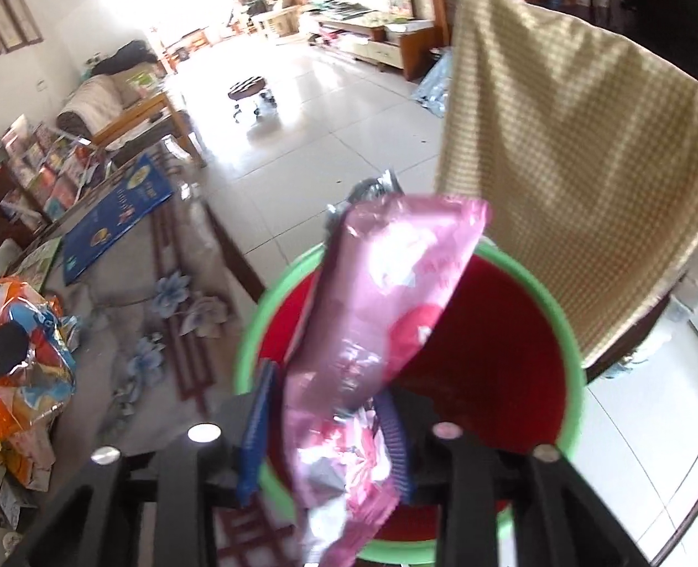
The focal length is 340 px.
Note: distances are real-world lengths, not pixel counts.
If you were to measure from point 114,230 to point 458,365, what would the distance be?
542 mm

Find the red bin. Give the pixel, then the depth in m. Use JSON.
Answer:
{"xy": [571, 378], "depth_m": 0.185}

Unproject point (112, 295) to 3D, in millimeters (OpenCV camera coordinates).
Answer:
(-322, 17, 385)

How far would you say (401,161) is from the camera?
157.0cm

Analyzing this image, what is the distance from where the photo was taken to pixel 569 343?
198 millimetres

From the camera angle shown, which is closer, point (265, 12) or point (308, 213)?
point (308, 213)

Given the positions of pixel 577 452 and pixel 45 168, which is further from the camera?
pixel 45 168

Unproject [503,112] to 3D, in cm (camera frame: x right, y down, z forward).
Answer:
(19.6, -21.1, 35.4)

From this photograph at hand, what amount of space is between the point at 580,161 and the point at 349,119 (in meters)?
1.842

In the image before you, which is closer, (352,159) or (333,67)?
(352,159)

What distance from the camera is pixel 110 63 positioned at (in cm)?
214.9

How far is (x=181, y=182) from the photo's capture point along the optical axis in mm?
507

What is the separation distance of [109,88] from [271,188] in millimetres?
2072

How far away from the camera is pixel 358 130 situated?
180.9 centimetres

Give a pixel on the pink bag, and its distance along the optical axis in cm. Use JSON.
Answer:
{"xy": [373, 333], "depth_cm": 9.1}

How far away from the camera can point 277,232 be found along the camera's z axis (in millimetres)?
1456

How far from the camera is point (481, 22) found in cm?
29.7

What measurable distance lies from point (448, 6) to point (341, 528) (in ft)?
8.244

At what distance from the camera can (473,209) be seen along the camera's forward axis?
0.280 feet
